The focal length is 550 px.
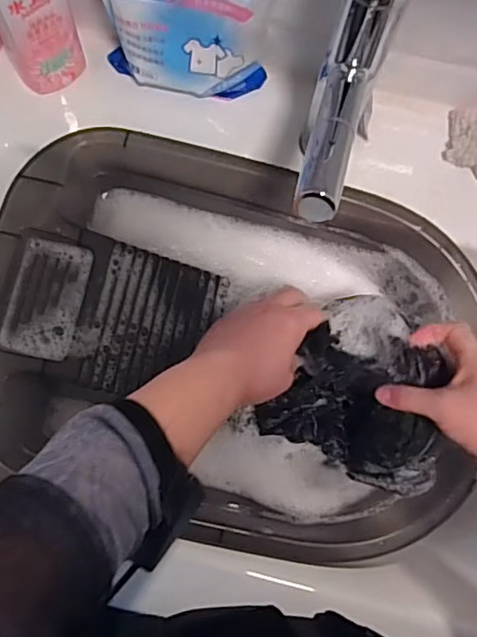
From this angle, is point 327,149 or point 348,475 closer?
point 327,149

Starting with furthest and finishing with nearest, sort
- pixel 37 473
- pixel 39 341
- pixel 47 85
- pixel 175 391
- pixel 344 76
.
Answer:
pixel 47 85, pixel 39 341, pixel 344 76, pixel 175 391, pixel 37 473

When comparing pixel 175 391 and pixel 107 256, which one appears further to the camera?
pixel 107 256

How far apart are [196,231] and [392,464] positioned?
28.6cm

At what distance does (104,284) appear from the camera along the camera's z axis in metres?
0.490

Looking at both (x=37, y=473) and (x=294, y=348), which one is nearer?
(x=37, y=473)

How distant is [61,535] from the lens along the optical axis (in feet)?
0.874

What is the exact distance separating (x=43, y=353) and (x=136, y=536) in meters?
0.212

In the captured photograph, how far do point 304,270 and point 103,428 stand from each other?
1.024 feet

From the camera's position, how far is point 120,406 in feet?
1.079

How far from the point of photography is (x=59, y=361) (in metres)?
0.468

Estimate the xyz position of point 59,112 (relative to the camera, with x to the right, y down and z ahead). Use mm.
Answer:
(-210, -240, 638)

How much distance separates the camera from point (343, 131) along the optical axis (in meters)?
0.389

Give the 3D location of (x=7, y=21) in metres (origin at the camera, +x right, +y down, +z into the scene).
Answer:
(-0.192, -0.246, 0.451)

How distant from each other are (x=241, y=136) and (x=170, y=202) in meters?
0.109

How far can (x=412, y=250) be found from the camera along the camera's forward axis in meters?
0.526

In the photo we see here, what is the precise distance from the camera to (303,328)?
0.454 m

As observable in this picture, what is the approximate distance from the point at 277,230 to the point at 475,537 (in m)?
0.347

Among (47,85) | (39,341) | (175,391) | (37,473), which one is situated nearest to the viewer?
(37,473)

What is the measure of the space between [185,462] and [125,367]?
0.165 meters

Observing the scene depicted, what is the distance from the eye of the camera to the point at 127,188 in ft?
1.791

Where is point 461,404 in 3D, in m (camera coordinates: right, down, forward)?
(0.165, 0.065, 0.422)

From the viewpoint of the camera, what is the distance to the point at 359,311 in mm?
512
